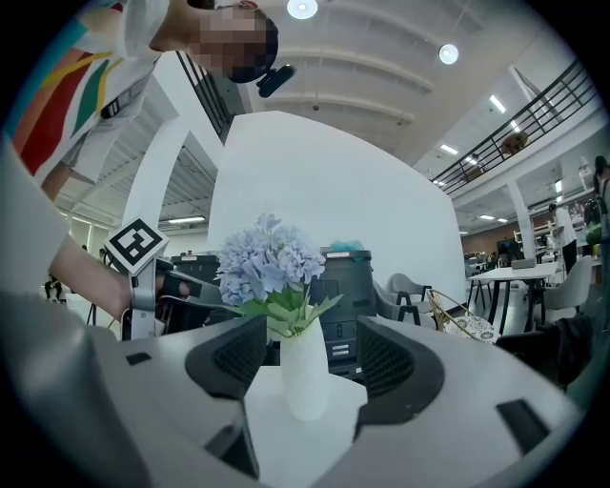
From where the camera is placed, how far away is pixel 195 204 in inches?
113.66

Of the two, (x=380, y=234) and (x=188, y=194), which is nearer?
(x=380, y=234)

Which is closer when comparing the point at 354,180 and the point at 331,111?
the point at 354,180

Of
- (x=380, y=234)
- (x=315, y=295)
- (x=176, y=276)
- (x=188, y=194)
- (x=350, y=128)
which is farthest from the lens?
(x=350, y=128)

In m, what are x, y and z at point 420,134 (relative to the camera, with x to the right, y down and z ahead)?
(4.174, -4.020, 3.650)

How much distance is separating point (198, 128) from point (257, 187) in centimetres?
103.0

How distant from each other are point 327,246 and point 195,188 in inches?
114.94

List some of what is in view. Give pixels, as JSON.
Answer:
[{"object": "vase", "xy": [306, 376]}]

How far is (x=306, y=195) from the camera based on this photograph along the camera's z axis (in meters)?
1.707

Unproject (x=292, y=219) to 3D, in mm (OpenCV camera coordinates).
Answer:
(-167, -288, 1642)

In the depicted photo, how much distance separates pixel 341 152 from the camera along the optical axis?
6.181 ft

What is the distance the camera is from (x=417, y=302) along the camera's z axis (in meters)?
1.362

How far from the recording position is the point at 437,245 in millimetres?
1754

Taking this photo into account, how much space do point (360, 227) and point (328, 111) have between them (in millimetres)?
4909

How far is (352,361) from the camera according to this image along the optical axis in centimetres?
72.6

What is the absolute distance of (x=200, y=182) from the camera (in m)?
2.282

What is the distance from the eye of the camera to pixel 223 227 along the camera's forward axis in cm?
157.8

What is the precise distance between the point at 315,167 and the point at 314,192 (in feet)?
1.297
